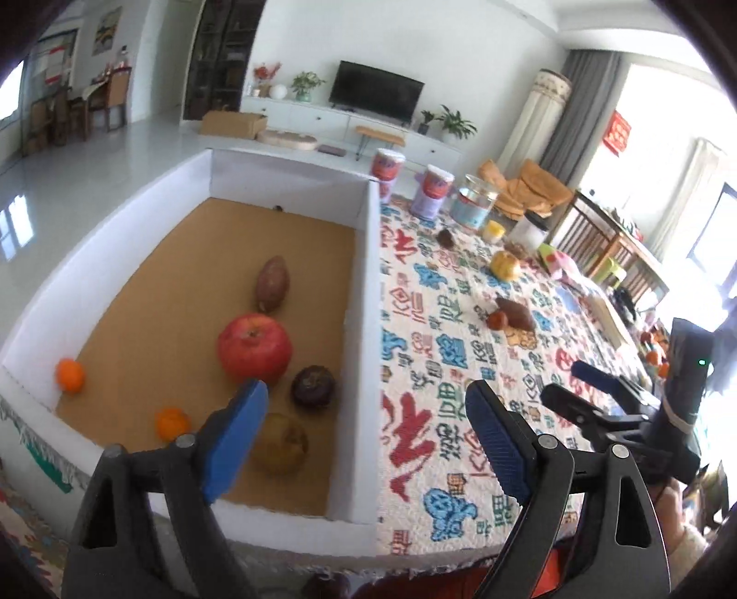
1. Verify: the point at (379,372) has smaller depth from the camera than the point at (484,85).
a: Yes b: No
a: Yes
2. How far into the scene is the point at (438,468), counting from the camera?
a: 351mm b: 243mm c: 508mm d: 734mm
b: 243mm
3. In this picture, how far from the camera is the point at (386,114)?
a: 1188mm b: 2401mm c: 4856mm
b: 2401mm
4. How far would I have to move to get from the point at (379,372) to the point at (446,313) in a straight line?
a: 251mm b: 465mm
a: 251mm
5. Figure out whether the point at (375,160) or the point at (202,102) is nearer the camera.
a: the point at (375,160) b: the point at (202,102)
a: the point at (375,160)
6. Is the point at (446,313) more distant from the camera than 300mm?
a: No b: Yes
b: Yes
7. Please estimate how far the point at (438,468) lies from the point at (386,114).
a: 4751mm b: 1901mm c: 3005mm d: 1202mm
c: 3005mm
